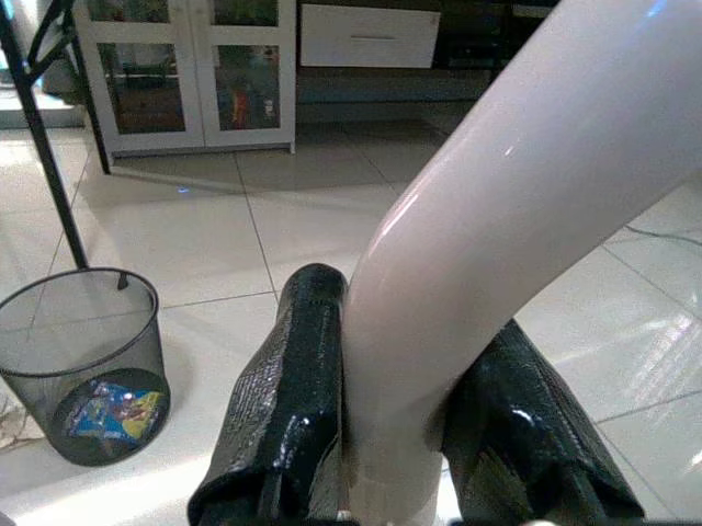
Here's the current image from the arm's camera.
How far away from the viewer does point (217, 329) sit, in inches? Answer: 36.7 inches, roughly.
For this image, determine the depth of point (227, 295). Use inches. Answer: Estimated at 40.2 inches.
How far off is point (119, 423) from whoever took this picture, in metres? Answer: I'd say 0.680 metres.
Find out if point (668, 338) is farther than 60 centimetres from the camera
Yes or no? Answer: Yes.
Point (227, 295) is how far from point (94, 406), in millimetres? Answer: Around 410 millimetres, point to point.
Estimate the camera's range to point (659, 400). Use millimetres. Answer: Estimated at 875 millimetres.
